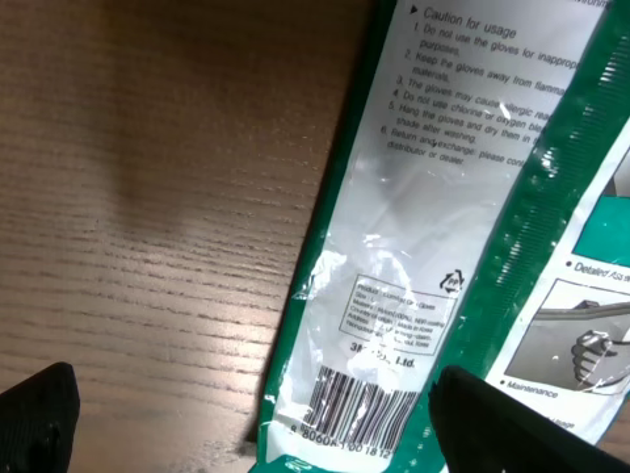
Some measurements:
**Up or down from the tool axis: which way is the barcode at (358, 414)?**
Move the gripper down.

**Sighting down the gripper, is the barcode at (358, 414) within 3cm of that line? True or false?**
false

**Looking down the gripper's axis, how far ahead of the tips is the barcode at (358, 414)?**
Around 1.7in to go.

